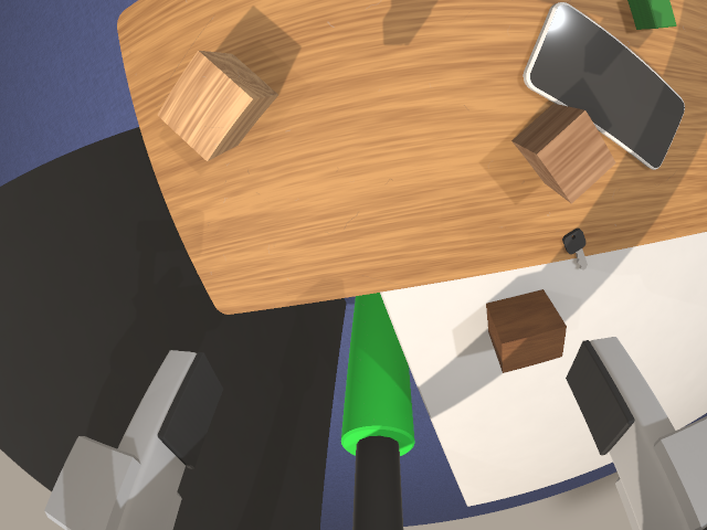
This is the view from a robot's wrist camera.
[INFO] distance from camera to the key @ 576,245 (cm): 22.2
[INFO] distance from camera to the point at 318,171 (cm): 21.7
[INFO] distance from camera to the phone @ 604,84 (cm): 15.2
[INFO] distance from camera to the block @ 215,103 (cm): 15.4
